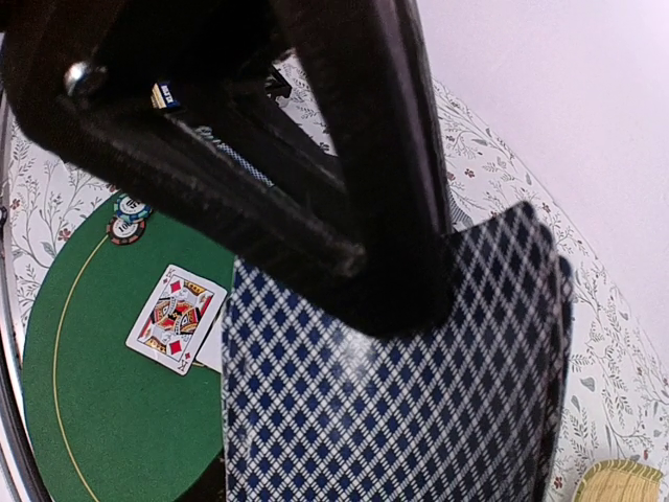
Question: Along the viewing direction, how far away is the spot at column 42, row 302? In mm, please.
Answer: about 244 mm

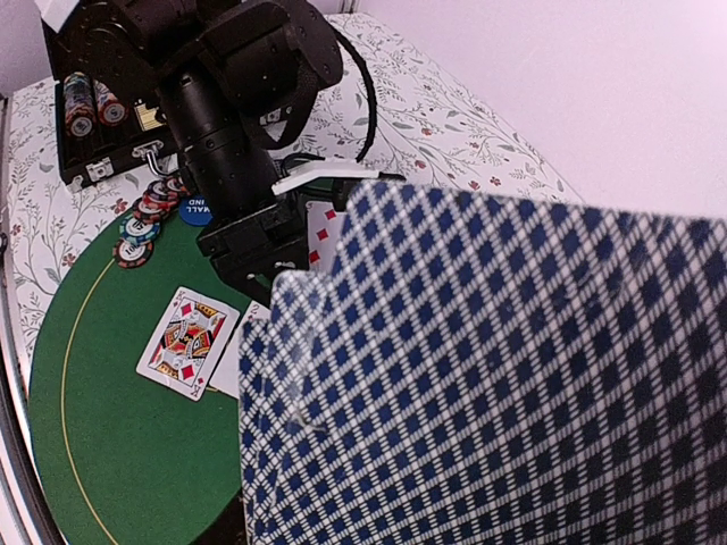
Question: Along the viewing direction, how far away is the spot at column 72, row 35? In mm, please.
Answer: about 152 mm

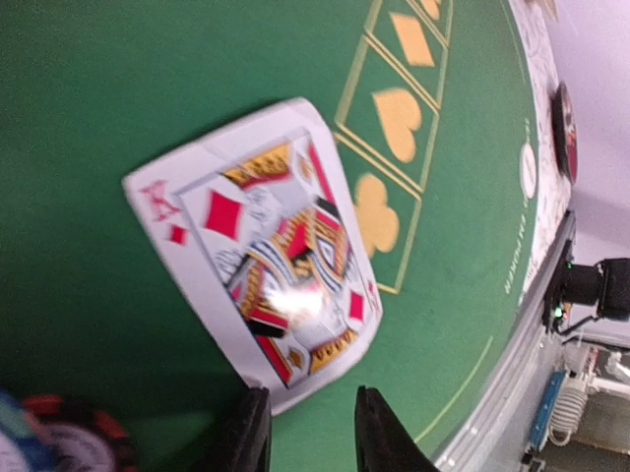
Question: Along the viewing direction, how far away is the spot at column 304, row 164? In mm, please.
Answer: about 94 mm

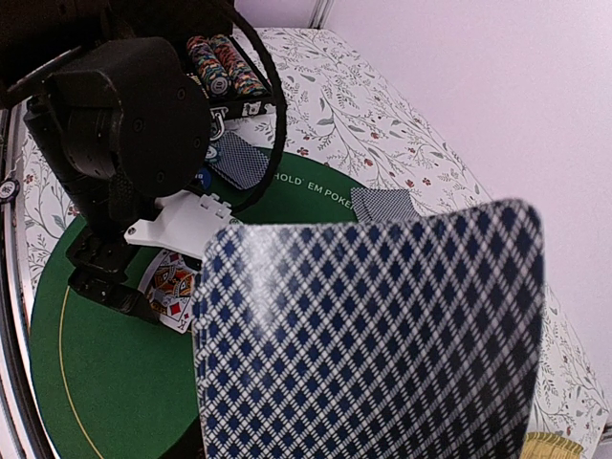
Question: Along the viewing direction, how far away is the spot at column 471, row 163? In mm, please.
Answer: about 569 mm

